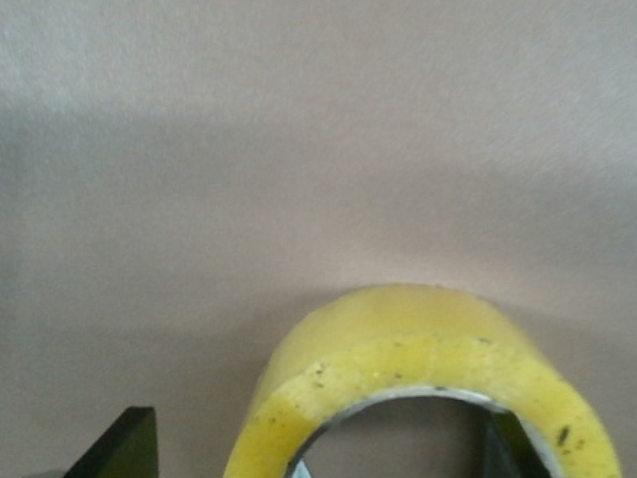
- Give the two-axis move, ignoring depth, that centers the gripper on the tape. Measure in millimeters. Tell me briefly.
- Centering the claw on the tape means moving it 18 millimeters right and 38 millimeters up.
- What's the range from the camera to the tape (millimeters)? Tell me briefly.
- From the viewpoint of this photo, the tape is 137 millimeters away.
